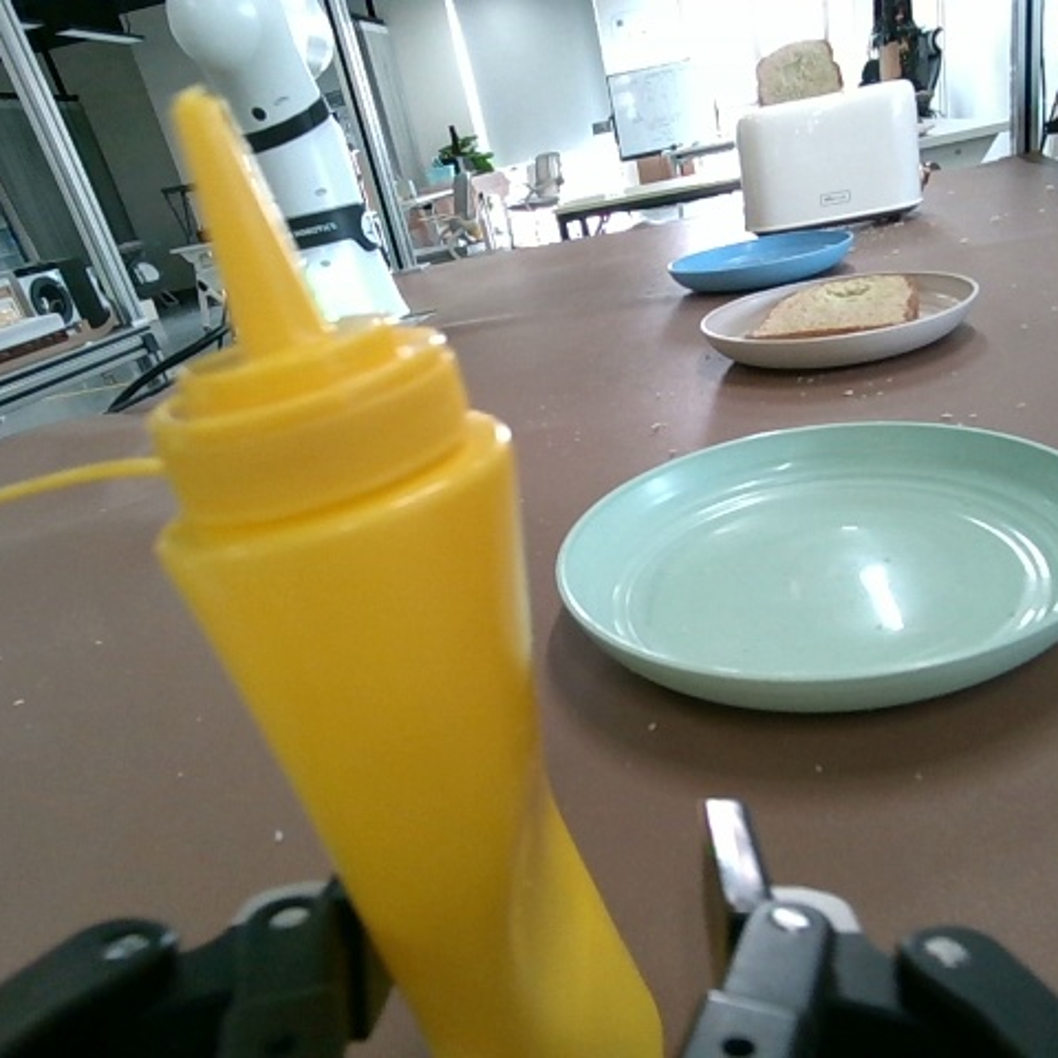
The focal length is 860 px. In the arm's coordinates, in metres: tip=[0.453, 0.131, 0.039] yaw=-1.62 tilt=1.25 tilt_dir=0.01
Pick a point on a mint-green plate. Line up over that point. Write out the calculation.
Mint-green plate: pixel (838, 563)
Where the gripper would land: (618, 1002)
Error right in the image: about 0.088 m
Error up in the image: about 0.169 m
Image right, in the arm's axes = (cos(yaw), sin(yaw)) = (cos(-1.62), sin(-1.62)) = (-0.049, -0.999)
Image up, in the arm's axes = (-sin(yaw), cos(yaw)) = (0.999, -0.049)
Move = error right * image right + error up * image up = 0.088 * (-0.049, -0.999) + 0.169 * (0.999, -0.049) = (0.165, -0.096) m
New position = tip + move = (0.453, 0.131) + (0.165, -0.096) = (0.618, 0.035) m
Distance to move = sqrt(0.165^2 + (-0.096)^2) = 0.191 m
Already lined up (within 0.02 m)? 0.191 >= 0.02, so no
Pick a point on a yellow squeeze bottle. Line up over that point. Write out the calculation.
Yellow squeeze bottle: pixel (391, 638)
Where the gripper would land: (618, 1002)
Error right in the image: about 0.005 m, after correcting for the viewing angle (in raw pixels, the point is left of the landing spot)
Error up in the image: about -0.058 m, after correcting for the viewing angle (in raw pixels, the point is above the landing spot)
Image right, in the arm's axes = (cos(yaw), sin(yaw)) = (cos(-1.62), sin(-1.62)) = (-0.049, -0.999)
Image up, in the arm's axes = (-sin(yaw), cos(yaw)) = (0.999, -0.049)
Move = error right * image right + error up * image up = 0.005 * (-0.049, -0.999) + (-0.058) * (0.999, -0.049) = (-0.058, -0.002) m
New position = tip + move = (0.453, 0.131) + (-0.058, -0.002) = (0.395, 0.129) m
Distance to move = sqrt((-0.058)^2 + (-0.002)^2) = 0.058 m
Already lined up (within 0.02 m)? 0.058 >= 0.02, so no
